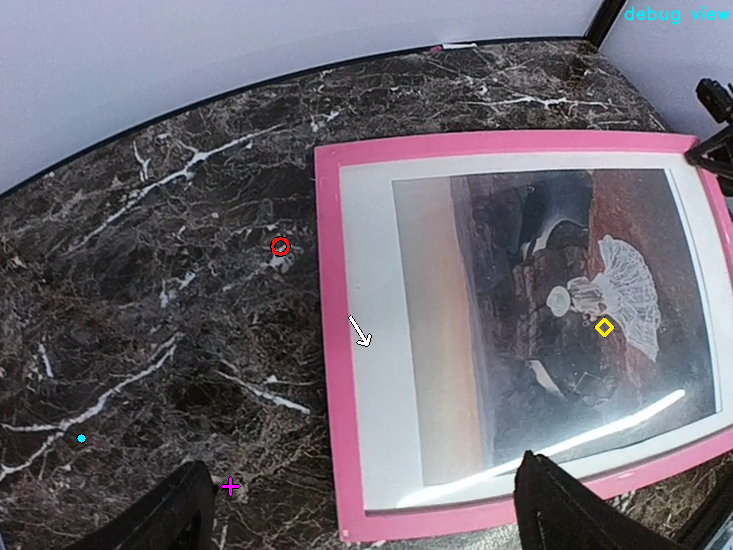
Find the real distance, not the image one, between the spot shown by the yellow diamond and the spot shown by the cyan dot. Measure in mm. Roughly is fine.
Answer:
About 475 millimetres
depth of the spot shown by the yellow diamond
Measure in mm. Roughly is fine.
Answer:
About 290 millimetres
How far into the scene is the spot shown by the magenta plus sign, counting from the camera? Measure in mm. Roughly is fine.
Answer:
About 278 millimetres
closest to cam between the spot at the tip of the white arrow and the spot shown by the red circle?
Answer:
The spot at the tip of the white arrow
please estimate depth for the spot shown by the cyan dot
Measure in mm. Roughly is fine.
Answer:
About 277 millimetres
